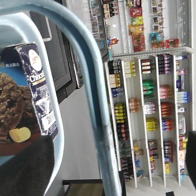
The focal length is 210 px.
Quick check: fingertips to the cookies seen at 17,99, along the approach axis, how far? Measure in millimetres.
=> 111 mm
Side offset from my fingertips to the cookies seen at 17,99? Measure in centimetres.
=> 10.8 cm to the left
